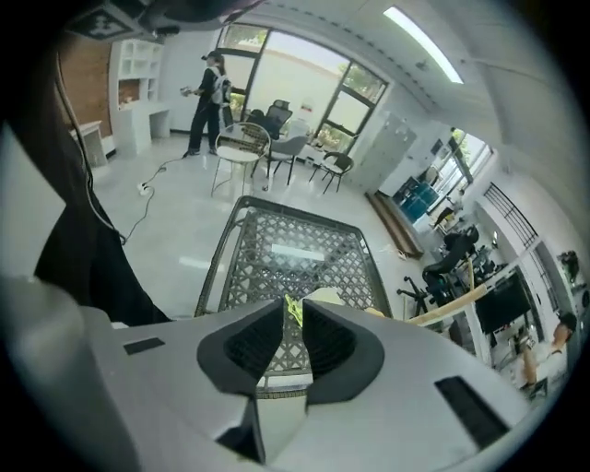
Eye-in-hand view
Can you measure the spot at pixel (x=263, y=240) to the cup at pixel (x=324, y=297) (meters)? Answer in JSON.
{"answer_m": 0.28}

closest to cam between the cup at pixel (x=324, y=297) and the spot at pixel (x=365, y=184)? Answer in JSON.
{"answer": "cup at pixel (x=324, y=297)"}

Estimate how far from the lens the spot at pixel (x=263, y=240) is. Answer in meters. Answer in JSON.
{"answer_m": 0.47}

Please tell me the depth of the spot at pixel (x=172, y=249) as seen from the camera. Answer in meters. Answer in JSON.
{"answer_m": 0.89}

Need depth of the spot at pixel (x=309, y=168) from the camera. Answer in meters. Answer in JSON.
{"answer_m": 2.90}

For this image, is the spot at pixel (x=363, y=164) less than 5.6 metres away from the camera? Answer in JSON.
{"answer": true}

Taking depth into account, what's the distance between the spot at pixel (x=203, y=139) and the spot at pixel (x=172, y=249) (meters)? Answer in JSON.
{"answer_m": 2.73}

